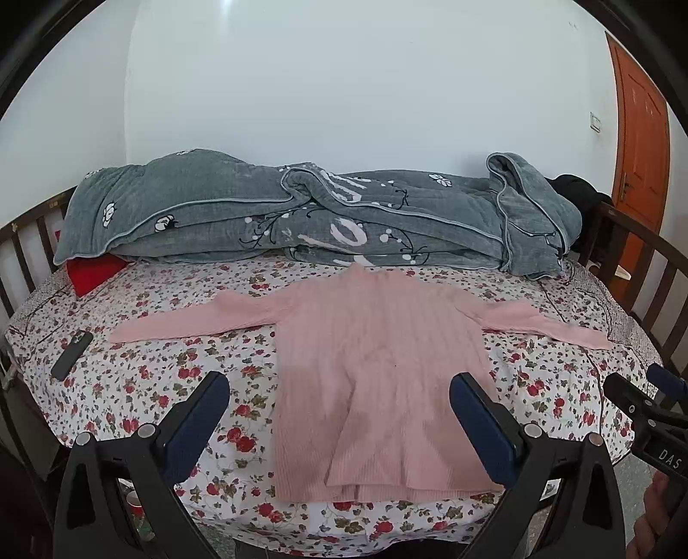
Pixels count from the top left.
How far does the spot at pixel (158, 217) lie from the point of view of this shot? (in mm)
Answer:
566
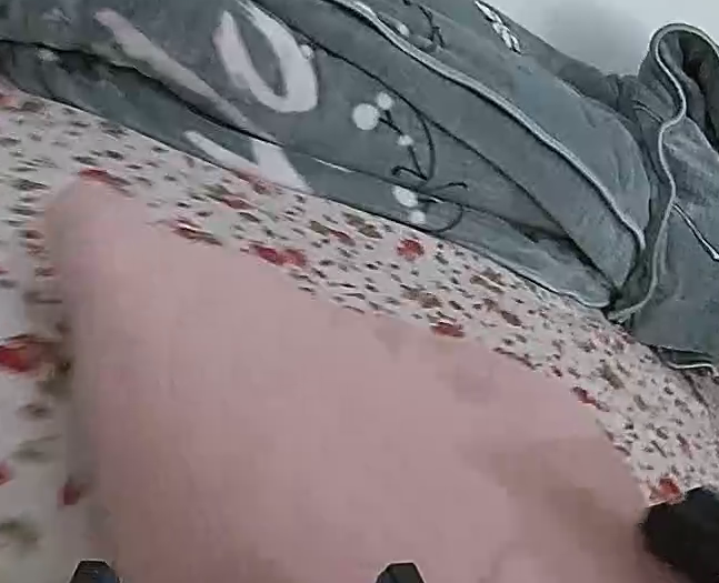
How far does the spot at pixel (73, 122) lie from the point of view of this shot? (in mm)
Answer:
430
